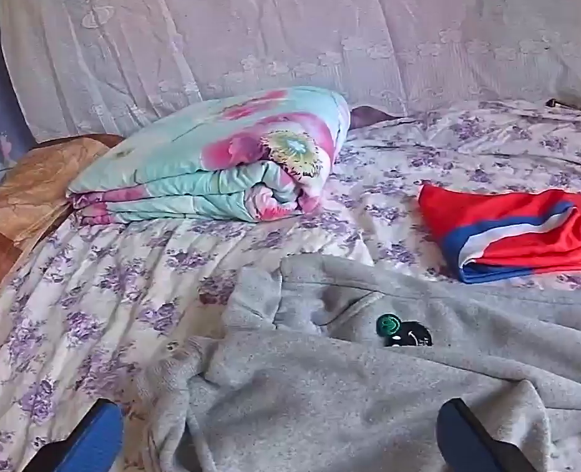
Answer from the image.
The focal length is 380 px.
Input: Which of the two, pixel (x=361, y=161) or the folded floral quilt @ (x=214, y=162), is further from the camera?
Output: pixel (x=361, y=161)
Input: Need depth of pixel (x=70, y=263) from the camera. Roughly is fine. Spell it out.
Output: forty-nine centimetres
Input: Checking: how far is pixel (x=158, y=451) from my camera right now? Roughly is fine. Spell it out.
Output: eighteen centimetres
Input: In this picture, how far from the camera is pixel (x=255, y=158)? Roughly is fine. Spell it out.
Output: fifty-two centimetres
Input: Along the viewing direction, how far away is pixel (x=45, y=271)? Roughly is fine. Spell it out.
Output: forty-seven centimetres
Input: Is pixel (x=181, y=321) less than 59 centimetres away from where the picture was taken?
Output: yes
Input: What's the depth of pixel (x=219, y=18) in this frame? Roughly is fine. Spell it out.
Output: seventy-seven centimetres
